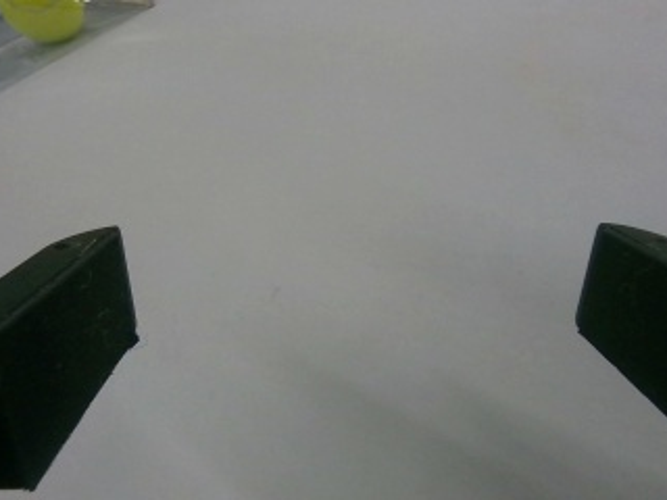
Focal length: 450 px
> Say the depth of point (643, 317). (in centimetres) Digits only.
7.7
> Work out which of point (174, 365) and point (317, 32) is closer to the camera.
point (174, 365)
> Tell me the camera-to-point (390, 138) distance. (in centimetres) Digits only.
22.0
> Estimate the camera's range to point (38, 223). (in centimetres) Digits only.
22.0
